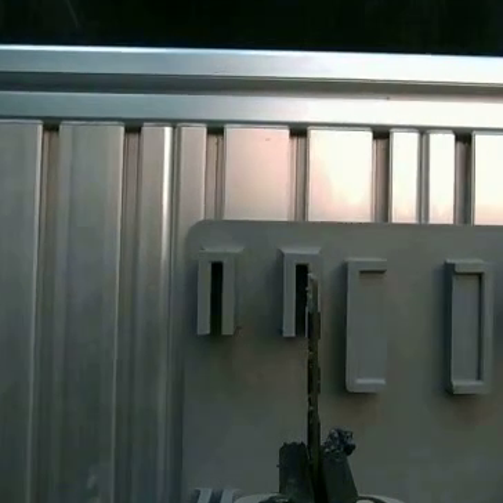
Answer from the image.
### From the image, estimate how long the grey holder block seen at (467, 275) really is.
5.9 cm

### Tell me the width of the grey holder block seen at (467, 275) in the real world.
2.0 cm

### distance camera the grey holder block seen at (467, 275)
24.4 cm

